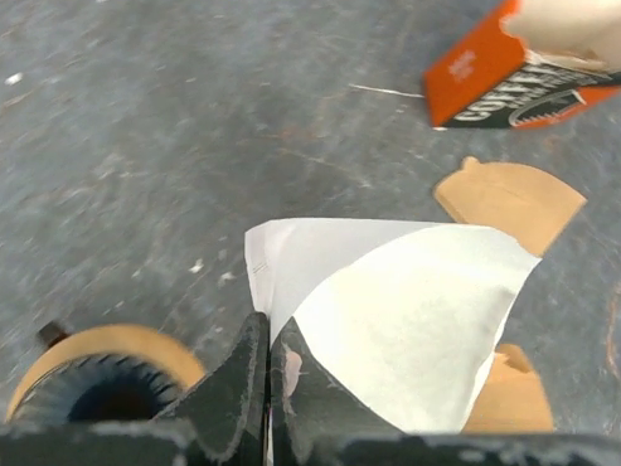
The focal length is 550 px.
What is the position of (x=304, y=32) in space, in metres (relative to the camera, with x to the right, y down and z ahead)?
(-0.007, -0.176, 0.484)

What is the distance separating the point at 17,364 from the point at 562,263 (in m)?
0.468

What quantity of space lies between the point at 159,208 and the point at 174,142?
2.18 inches

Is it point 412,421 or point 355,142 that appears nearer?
point 412,421

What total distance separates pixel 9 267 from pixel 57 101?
0.134 m

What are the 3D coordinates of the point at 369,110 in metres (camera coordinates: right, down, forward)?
(0.051, -0.108, 0.488)

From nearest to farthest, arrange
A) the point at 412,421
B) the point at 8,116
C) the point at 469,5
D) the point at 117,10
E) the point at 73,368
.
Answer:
the point at 412,421 → the point at 73,368 → the point at 8,116 → the point at 117,10 → the point at 469,5

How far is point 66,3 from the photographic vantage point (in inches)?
17.02

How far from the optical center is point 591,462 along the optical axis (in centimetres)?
3.2

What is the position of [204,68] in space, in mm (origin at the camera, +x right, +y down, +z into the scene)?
(-89, -136, 454)

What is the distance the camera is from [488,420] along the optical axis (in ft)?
0.946

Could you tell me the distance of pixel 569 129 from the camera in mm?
543

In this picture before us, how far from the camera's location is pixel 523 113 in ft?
1.597

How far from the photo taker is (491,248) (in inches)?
7.42

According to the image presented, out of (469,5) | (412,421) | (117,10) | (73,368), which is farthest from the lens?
(469,5)

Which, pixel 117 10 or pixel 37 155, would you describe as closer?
pixel 37 155

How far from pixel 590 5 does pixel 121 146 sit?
0.370m

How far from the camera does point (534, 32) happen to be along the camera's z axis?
438 mm

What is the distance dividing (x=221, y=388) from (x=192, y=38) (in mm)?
421

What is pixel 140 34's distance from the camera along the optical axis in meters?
0.444

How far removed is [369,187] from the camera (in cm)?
47.5

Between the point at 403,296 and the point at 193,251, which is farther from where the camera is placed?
the point at 193,251

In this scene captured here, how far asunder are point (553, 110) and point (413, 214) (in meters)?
0.149
